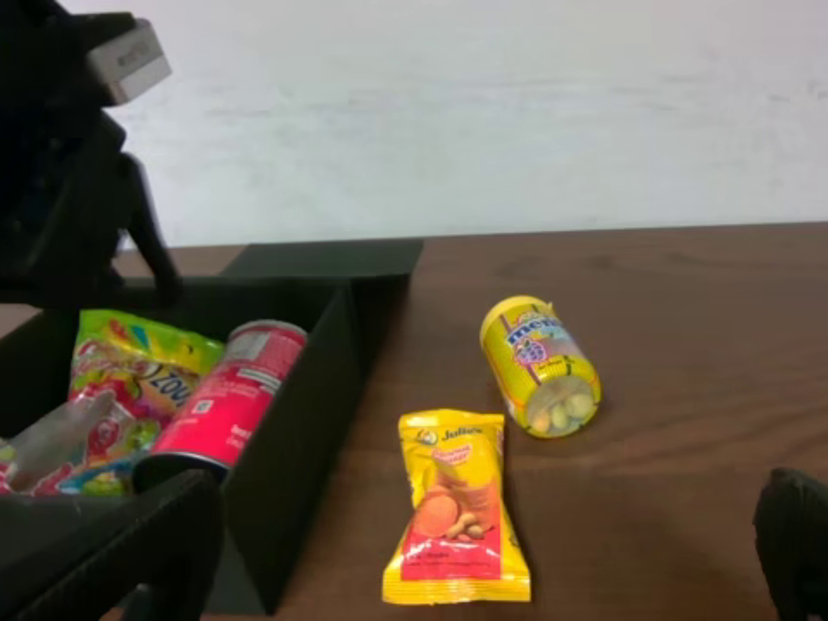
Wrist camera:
<question>If this image were projected onto a see-through screen, is the yellow canister on the left or right for viewers on the projector's side? Answer in JSON.</question>
<answer>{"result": "right"}</answer>
<question>Poking the yellow canister so it moves away from the image's vertical centre line: right or left side? Answer in JSON.</question>
<answer>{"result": "left"}</answer>
